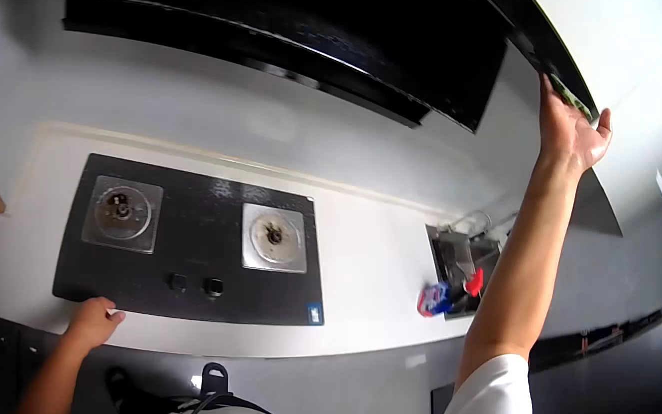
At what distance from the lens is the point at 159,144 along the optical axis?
0.79m

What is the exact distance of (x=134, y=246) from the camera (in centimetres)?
66.2

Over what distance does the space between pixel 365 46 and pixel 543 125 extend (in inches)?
11.63

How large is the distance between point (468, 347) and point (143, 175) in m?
0.88

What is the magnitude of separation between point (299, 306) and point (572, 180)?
75.9 cm

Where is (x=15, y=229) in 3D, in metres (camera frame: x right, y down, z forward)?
(-0.856, 0.068, 0.501)

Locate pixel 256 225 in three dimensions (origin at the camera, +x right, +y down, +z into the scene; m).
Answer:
(-0.222, 0.055, 0.899)

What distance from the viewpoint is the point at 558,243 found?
302 millimetres

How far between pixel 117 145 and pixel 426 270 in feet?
4.01

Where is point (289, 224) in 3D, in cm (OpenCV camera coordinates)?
(-13.0, 5.6, 96.3)

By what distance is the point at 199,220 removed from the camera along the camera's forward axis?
2.625 ft

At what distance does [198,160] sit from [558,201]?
88.3 centimetres

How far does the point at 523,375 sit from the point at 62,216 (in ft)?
3.29

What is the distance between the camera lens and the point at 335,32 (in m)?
0.42

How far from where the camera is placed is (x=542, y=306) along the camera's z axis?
303mm

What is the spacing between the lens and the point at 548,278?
0.990 feet

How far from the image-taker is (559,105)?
1.008 ft

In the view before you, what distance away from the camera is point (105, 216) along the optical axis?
65.0 cm
